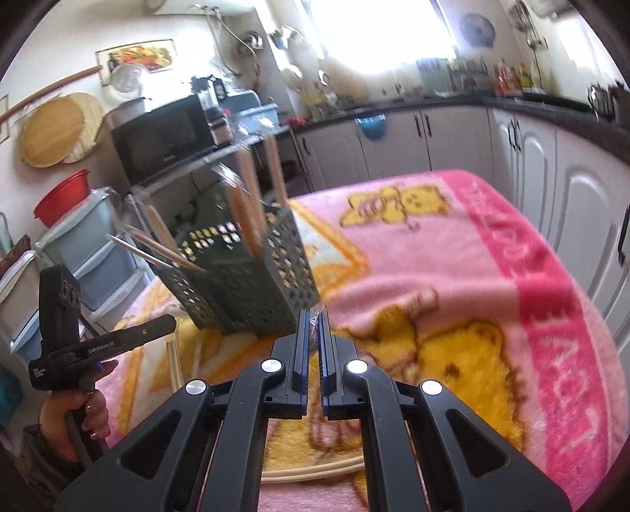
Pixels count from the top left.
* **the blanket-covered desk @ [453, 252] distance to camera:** 0.27 m
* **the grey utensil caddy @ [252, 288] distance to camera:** 0.22 m
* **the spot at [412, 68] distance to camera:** 1.28 m
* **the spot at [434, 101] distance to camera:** 1.00 m
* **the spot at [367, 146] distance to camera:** 1.35 m
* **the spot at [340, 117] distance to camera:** 1.30 m
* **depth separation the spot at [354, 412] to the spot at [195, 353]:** 0.20 m
